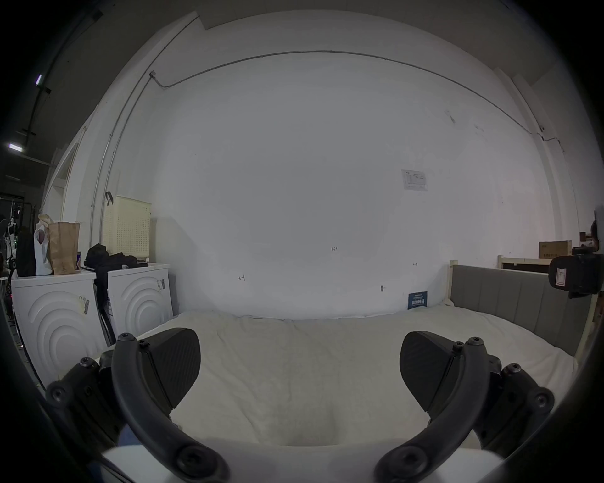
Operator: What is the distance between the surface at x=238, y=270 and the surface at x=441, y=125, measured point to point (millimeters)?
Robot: 2270 millimeters
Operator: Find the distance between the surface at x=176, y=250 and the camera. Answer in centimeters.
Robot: It's 124.9 centimeters away.
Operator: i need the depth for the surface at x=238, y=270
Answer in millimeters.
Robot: It's roughly 1208 millimeters from the lens.
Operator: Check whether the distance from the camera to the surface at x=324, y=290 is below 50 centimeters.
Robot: No.
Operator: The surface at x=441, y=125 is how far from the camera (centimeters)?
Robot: I'd say 115.8 centimeters.
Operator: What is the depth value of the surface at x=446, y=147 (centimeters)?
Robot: Looks like 115.2 centimeters.
